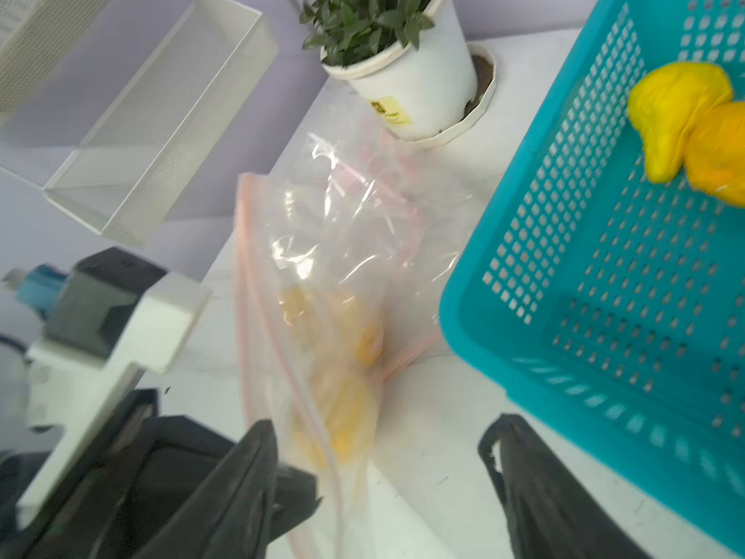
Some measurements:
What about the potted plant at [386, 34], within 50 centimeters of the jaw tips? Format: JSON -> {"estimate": true}
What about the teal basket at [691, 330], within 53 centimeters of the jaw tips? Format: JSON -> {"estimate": true}
